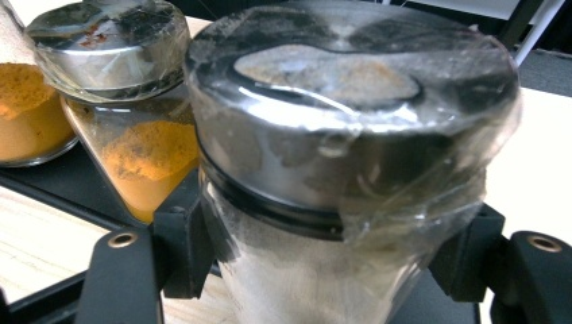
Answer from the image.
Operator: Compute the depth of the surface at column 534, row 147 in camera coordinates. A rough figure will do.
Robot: Roughly 25 centimeters.
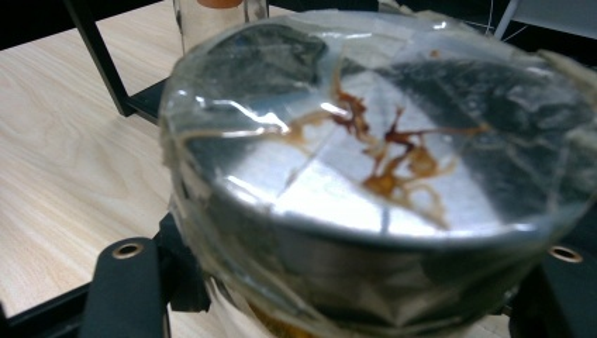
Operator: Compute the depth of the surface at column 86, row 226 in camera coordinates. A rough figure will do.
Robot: Roughly 19 centimeters.
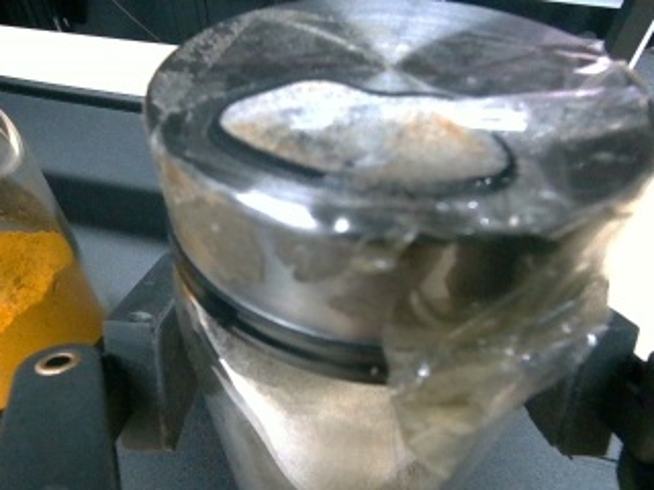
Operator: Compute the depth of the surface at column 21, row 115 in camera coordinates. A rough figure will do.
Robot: Roughly 25 centimeters.
